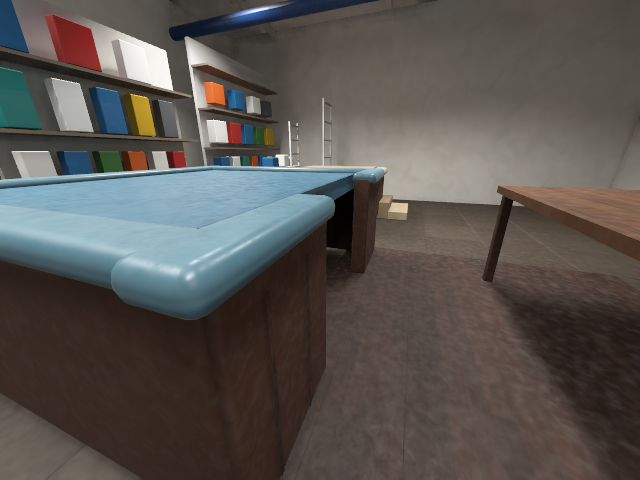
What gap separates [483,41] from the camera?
4345 mm

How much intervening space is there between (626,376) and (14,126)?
437.1cm

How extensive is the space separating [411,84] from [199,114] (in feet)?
13.35

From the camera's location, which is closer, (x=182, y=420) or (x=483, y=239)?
(x=182, y=420)

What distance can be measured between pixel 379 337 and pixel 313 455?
0.67 metres

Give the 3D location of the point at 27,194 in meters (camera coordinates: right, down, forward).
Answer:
(-1.404, -0.218, 1.171)

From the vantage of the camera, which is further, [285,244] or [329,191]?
[329,191]

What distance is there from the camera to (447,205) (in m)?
5.02

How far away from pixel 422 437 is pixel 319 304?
23.55 inches

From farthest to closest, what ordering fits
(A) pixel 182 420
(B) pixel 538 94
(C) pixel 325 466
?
(B) pixel 538 94 → (C) pixel 325 466 → (A) pixel 182 420

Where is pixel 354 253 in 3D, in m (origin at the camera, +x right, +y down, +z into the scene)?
(0.287, 0.112, 2.030)

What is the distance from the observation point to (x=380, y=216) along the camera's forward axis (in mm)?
4019

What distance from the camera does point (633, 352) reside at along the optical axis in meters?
1.25

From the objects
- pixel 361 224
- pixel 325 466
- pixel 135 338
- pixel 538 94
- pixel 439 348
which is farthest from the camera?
pixel 538 94

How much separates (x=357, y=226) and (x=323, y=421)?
1.32 meters

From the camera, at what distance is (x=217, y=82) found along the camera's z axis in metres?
4.33

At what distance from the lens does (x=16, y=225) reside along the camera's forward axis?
51.6cm

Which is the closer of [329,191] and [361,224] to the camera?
[329,191]

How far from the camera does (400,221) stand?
387.4 cm

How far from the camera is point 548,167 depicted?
15.060 feet

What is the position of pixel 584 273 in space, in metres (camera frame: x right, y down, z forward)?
(2.238, 0.283, 2.065)

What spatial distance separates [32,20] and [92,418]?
3575 millimetres

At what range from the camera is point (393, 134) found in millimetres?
5298
